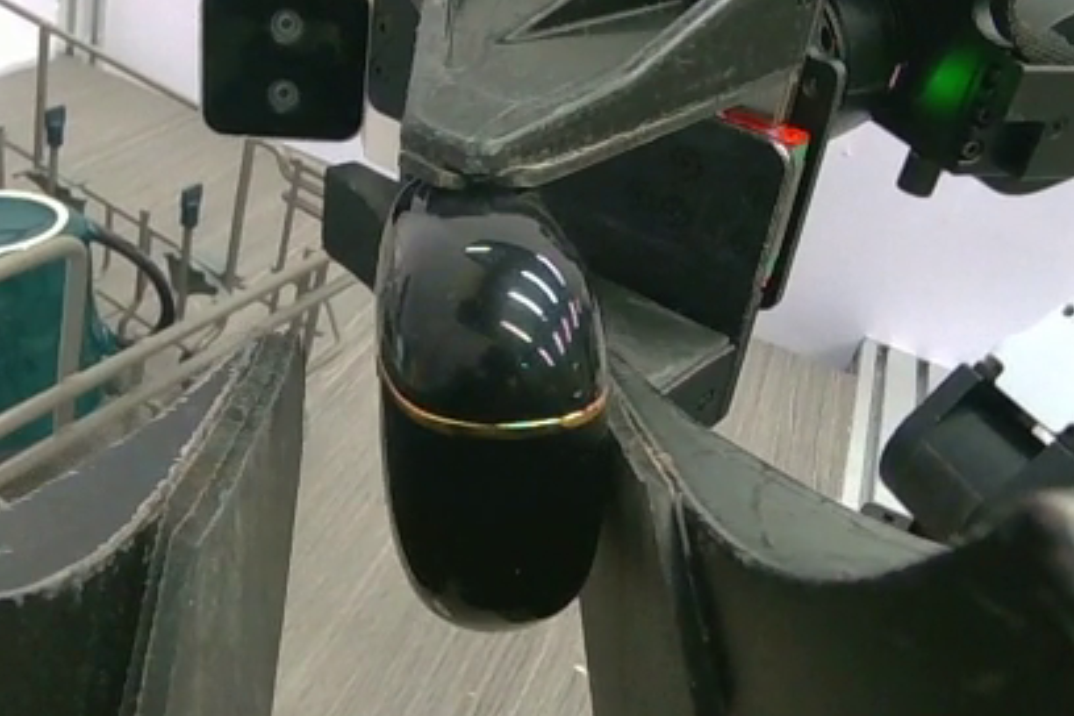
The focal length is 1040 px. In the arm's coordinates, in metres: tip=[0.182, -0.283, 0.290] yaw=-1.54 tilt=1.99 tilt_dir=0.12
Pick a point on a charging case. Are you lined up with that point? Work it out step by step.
Charging case: pixel (493, 401)
Spot straight below the gripper: (432, 360)
Gap right in the picture ~ 0.002 m
Gap up in the picture ~ -0.043 m
Picture right, in the arm's axes = (cos(yaw), sin(yaw)) = (cos(-1.54), sin(-1.54)) = (0.031, -1.000)
Picture up, in the arm's axes = (-sin(yaw), cos(yaw)) = (1.000, 0.031)
Move = gap right * picture right + gap up * picture up = 0.002 * (0.031, -1.000) + (-0.043) * (1.000, 0.031) = (-0.043, -0.003) m
Goal = tip + move = (0.182, -0.283) + (-0.043, -0.003) = (0.139, -0.286) m
Length of the move = sqrt((-0.043)**2 + (-0.003)**2) = 0.043 m
Lined up (within 0.02 m)? 0.043 >= 0.02, so no
